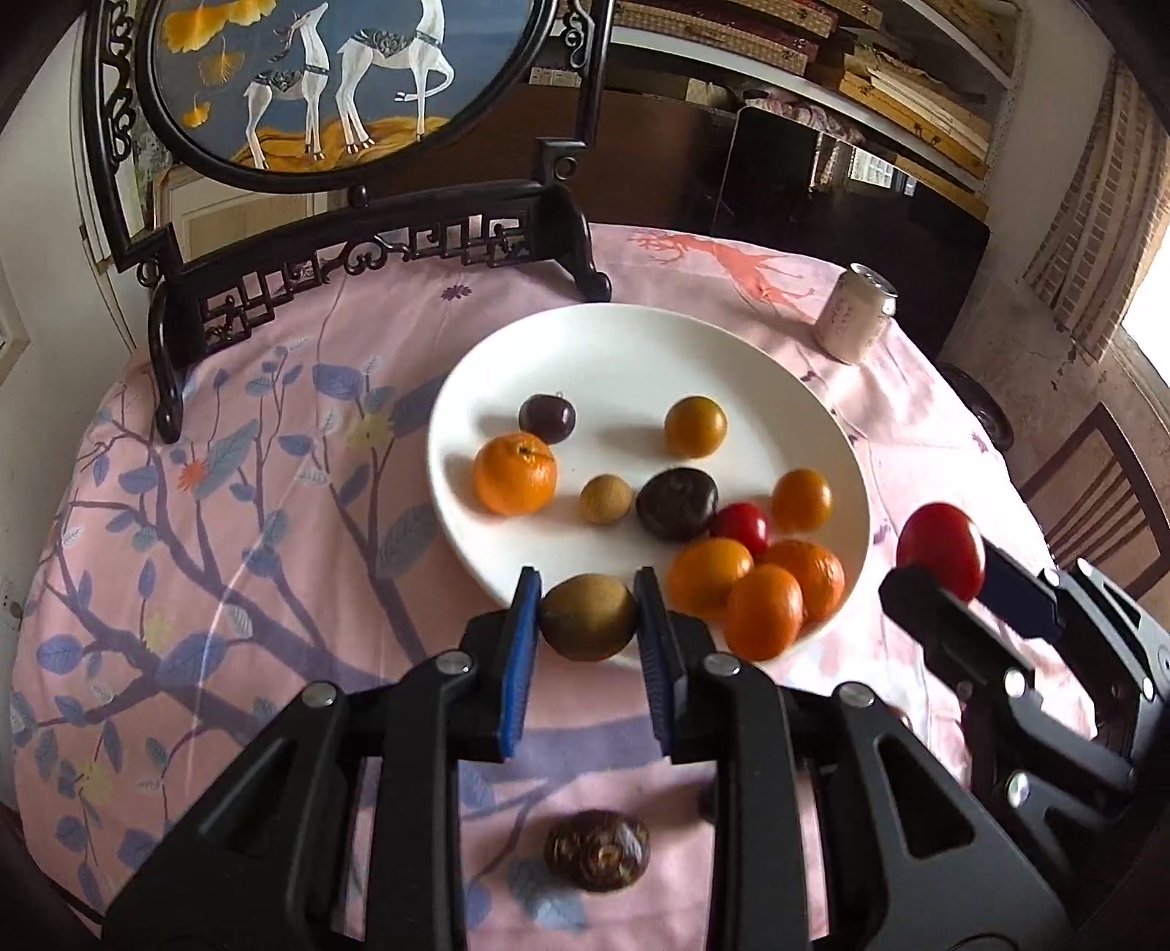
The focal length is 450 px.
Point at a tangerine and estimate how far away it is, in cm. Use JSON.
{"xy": [513, 473], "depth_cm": 20.0}
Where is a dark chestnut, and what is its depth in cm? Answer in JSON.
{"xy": [680, 500], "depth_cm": 21.6}
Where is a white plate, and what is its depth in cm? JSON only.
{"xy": [623, 361], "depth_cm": 30.4}
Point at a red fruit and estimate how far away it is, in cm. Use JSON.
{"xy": [940, 540], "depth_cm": 9.1}
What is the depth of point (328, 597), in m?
0.185
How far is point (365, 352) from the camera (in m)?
0.290
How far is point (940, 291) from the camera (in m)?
1.071
